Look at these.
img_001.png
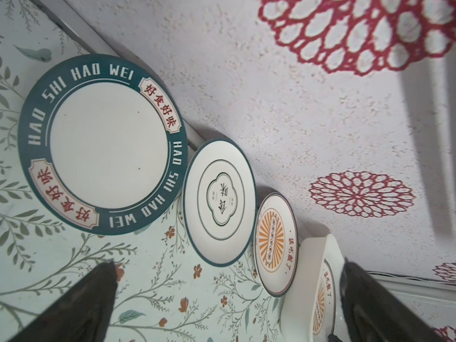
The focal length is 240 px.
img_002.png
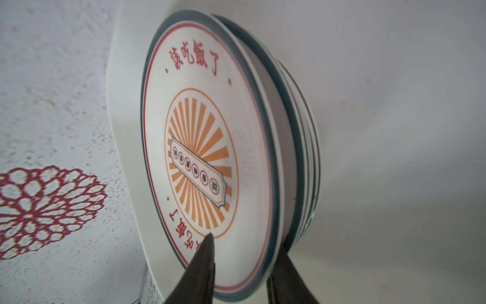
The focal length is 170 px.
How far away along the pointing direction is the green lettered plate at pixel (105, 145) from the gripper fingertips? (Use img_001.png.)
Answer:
0.173 m in the pointing direction.
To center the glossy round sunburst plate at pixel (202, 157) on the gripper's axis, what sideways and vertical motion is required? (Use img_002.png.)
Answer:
Adjust 0.027 m left and 0.026 m up.
